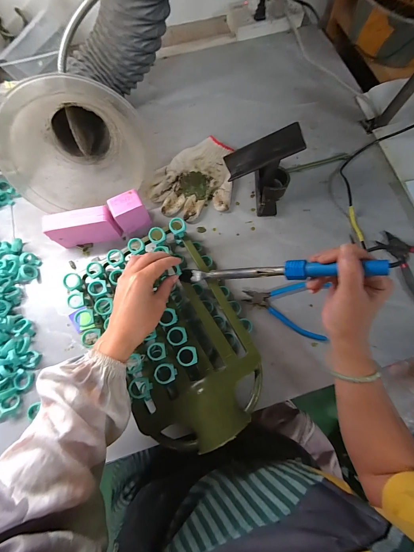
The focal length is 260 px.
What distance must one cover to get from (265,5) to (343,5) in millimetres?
211

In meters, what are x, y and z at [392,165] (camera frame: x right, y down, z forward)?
(0.384, -0.229, 0.521)

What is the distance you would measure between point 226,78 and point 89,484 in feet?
2.72

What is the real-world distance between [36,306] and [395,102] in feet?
2.63

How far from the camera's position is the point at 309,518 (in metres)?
0.24

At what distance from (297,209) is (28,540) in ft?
1.84

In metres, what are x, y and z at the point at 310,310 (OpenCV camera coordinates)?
(0.180, 0.060, 0.443)

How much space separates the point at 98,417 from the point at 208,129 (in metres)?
0.58

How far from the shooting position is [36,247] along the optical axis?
495mm

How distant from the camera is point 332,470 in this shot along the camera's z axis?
45.7 cm

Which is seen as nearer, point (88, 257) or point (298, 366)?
point (298, 366)

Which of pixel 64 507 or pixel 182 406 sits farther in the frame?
pixel 182 406

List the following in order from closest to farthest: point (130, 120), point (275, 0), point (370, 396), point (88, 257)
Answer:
1. point (370, 396)
2. point (130, 120)
3. point (88, 257)
4. point (275, 0)

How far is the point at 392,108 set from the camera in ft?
1.73

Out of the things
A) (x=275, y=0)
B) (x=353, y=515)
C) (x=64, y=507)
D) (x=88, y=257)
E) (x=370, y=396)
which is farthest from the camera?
(x=275, y=0)

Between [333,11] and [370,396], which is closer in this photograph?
[370,396]

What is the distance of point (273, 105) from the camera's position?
23.20 inches

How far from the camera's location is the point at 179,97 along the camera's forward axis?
60.1 centimetres

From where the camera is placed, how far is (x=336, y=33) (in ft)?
2.33

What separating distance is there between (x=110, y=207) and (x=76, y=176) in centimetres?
12.1

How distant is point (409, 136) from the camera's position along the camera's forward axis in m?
0.54

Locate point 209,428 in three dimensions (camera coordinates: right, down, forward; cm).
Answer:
(0.4, 19.8, 33.2)

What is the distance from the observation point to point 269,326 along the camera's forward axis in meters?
0.44
